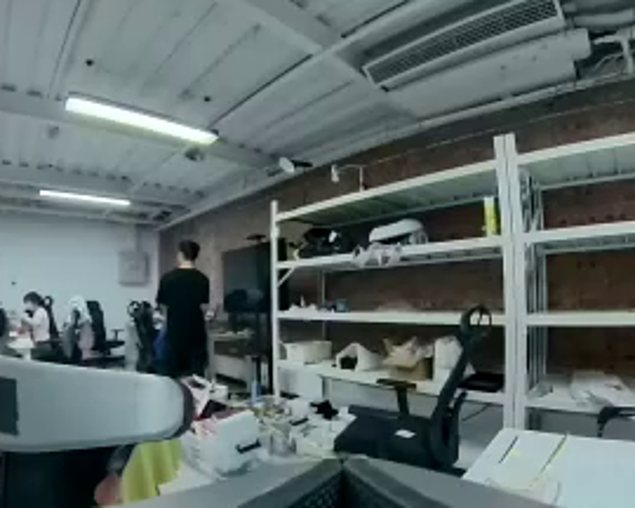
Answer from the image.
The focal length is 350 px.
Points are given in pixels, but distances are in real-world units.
Query: Distance of the spot at pixel (622, 62) relative to the spot at pixel (445, 128)?
Result: I'd say 5 feet.
Query: Out of the spot at pixel (445, 128) and the spot at pixel (450, 50), which is closer in?
Result: The spot at pixel (450, 50), it seems.
Query: What's the distance between the spot at pixel (497, 139) and the spot at pixel (431, 226)?
Result: My estimate is 3 feet.
